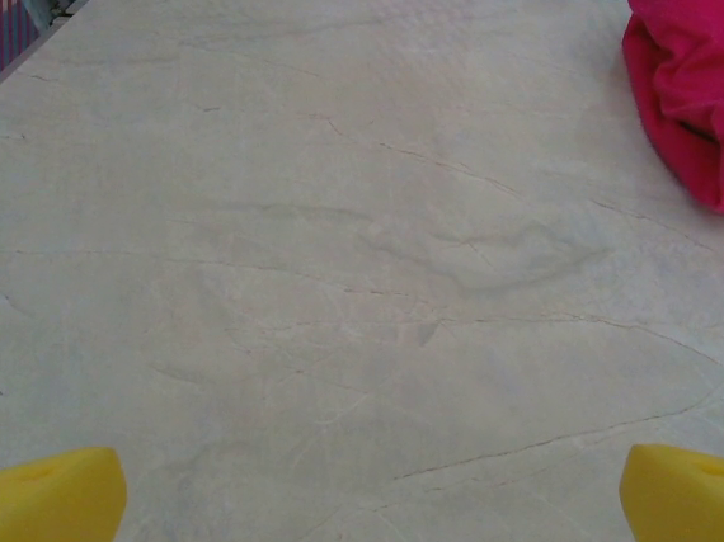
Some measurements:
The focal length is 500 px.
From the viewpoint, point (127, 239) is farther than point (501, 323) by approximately 1.3in.
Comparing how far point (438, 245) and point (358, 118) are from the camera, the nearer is point (438, 245).
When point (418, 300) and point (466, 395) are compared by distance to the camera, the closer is point (466, 395).
